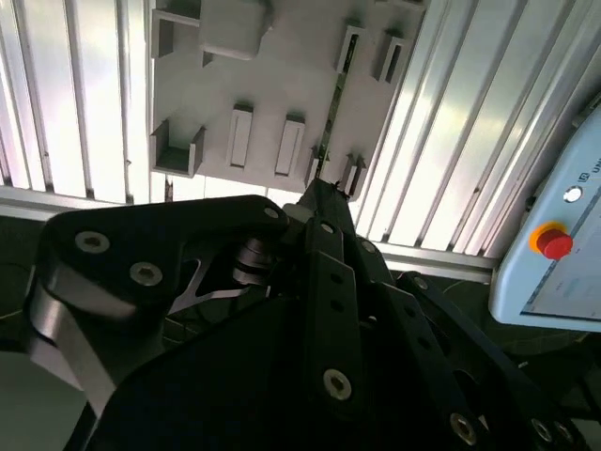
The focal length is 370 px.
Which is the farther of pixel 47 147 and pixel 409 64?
pixel 47 147

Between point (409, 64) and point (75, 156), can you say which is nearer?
point (409, 64)

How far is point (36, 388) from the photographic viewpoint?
1.506 meters

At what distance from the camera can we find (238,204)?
0.108m

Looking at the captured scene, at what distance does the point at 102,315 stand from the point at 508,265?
42.0 cm

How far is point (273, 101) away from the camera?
0.328 m

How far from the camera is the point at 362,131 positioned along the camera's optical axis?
1.132 feet

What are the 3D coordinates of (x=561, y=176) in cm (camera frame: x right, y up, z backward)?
(24.3, 4.4, -34.0)

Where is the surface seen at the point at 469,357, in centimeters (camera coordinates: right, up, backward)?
(4.6, -3.6, -9.9)

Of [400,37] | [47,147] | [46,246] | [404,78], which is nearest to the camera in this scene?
[46,246]

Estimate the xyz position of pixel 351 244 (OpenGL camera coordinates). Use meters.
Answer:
(0.018, -0.007, -0.127)

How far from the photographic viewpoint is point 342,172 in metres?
0.366

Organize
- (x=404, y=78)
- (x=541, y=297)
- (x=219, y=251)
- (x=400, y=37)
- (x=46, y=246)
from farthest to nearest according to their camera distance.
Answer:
1. (x=541, y=297)
2. (x=404, y=78)
3. (x=400, y=37)
4. (x=219, y=251)
5. (x=46, y=246)

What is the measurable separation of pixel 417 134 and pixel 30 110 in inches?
14.10

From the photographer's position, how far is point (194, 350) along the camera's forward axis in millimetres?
66

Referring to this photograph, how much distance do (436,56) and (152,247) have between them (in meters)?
0.322

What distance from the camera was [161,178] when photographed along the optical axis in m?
0.373

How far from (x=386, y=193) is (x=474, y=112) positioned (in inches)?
4.41

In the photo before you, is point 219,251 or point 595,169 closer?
point 219,251

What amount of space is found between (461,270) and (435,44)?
0.257 m

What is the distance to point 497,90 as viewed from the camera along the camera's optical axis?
337mm

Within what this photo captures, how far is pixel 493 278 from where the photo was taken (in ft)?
1.397

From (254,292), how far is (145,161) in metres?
0.299
